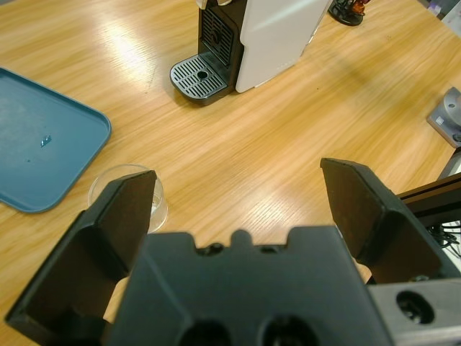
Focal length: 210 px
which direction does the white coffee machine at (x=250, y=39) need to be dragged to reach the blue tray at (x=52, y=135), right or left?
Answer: Left.
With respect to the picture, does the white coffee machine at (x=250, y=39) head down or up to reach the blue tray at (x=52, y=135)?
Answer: Down.
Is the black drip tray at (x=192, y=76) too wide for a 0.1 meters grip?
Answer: No.
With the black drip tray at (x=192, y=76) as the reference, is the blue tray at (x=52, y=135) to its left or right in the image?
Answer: Left.
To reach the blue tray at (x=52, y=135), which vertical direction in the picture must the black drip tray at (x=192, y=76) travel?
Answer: Down.
